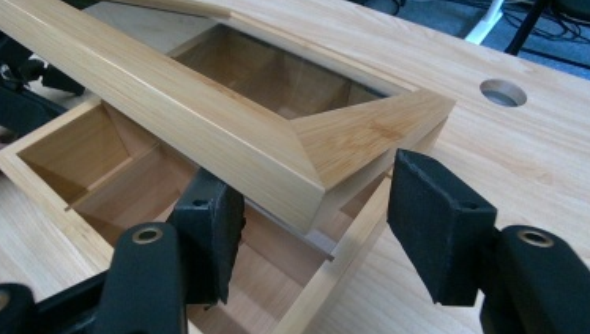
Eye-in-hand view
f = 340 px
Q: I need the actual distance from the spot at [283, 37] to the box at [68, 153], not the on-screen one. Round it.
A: 0.20m
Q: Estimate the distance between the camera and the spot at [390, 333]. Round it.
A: 0.23m
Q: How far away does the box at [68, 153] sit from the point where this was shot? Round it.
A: 0.26m
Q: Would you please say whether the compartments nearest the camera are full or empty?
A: They look empty.
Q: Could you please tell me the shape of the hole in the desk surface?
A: The hole in the desk surface is round.
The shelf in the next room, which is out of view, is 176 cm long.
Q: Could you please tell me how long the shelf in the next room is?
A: The shelf in the next room is 176 cm long.
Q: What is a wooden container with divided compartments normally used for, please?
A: Storing and sorting small items.
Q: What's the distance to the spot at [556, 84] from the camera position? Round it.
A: 0.41m
